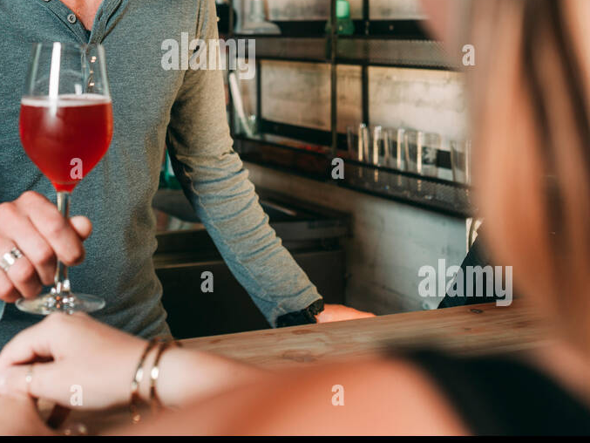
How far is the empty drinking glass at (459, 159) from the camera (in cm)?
210.7
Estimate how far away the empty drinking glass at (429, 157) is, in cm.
226.2
